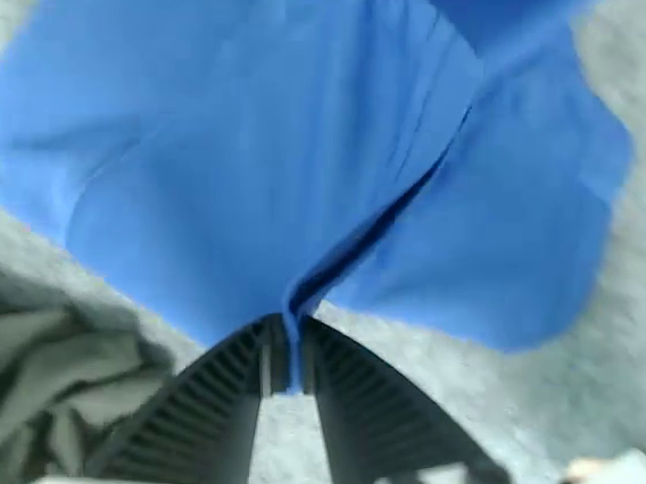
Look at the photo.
the camera and pixel (350, 451) more than 8 inches apart? Return JSON. Answer: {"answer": false}
Is pixel (620, 84) located more distant from the camera compared to pixel (174, 447)? Return JSON. Answer: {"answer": true}
How far is pixel (174, 447) from pixel (422, 425)? In inches, please. Return JSON. Answer: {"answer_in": 1.7}
Please tell me whether pixel (422, 425) or pixel (254, 349) is farther from the camera. Return JSON. Answer: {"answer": "pixel (254, 349)"}
For my depth test, please say which of pixel (377, 412) and pixel (520, 443) is the farther object. Return JSON. Answer: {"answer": "pixel (520, 443)"}
Pixel (350, 451) to pixel (377, 412), how far? In inches, please. Return JSON. Answer: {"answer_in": 0.4}
